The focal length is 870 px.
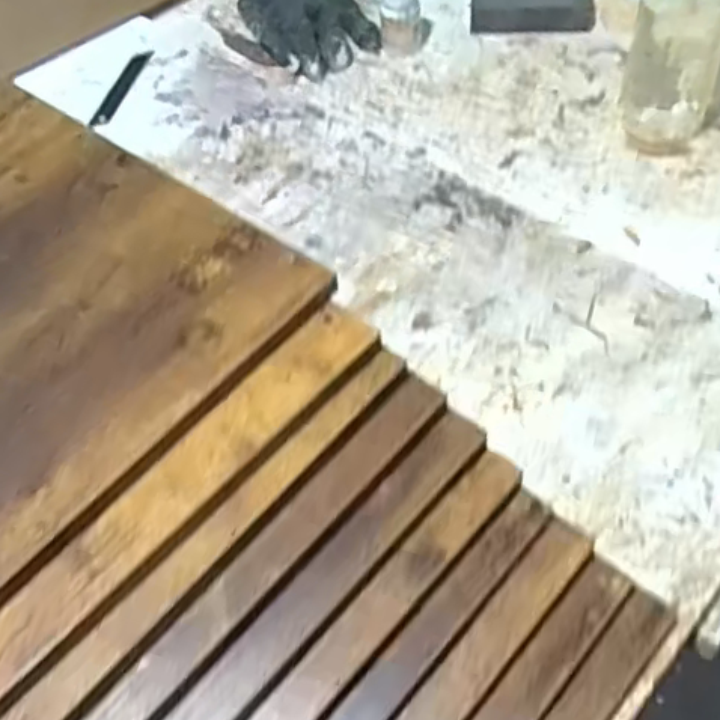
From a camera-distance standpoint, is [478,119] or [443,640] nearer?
[443,640]

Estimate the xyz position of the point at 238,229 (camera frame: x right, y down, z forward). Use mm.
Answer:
(-61, -65, 435)

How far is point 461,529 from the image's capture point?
15.56 inches

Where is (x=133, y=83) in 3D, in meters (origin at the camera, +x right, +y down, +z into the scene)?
(-0.187, -0.228, 0.716)

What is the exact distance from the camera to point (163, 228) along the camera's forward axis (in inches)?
17.08

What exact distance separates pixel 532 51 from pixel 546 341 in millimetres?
316

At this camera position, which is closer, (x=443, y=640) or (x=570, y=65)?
(x=443, y=640)

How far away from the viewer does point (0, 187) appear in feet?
1.542

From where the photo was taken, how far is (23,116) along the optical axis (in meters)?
0.505

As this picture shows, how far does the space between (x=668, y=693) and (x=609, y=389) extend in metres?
0.888

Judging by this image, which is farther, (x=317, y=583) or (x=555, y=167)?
(x=555, y=167)

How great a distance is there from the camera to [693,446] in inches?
18.91

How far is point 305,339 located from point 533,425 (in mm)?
162

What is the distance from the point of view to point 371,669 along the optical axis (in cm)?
37.2

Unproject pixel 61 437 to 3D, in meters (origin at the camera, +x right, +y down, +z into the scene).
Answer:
(-0.126, 0.033, 0.367)

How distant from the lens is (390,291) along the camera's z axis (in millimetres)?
565

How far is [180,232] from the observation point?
0.432 meters

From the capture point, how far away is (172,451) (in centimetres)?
37.1

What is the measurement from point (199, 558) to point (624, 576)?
0.202 m

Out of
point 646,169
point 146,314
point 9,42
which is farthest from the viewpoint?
point 9,42

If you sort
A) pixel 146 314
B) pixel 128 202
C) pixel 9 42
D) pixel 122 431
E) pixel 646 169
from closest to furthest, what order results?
pixel 122 431
pixel 146 314
pixel 128 202
pixel 646 169
pixel 9 42

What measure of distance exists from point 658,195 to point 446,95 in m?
0.192

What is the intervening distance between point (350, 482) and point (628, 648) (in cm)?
15.1
